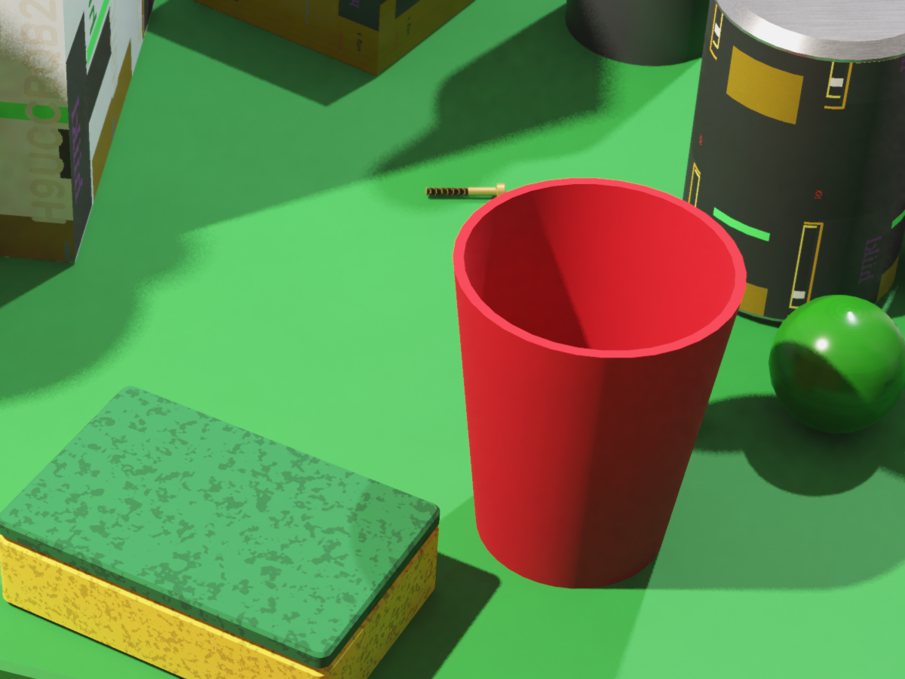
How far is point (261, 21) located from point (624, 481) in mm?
319

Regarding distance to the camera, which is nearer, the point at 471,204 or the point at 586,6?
the point at 471,204

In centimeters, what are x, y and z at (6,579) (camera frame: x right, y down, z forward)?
(-12.5, 6.7, 72.2)

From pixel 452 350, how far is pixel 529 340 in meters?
0.149

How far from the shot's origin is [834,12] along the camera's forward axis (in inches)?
31.12

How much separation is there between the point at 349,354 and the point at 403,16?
6.87 inches

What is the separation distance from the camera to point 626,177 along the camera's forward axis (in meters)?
0.907

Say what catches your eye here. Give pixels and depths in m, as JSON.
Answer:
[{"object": "ball", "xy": [838, 364], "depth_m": 0.778}, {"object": "bolt", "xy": [467, 191], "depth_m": 0.889}]

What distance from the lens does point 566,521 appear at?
0.726 meters

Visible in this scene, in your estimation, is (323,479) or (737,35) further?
(737,35)

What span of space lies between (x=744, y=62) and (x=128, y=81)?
0.248 metres

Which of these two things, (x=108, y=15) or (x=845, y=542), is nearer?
(x=845, y=542)

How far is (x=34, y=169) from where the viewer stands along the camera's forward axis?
0.828 m

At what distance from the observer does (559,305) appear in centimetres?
75.7

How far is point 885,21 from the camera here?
788 millimetres

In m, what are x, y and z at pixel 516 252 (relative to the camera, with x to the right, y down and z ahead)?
(0.018, -0.025, 0.740)

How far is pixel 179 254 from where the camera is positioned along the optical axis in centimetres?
85.9

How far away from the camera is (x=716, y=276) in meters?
0.724
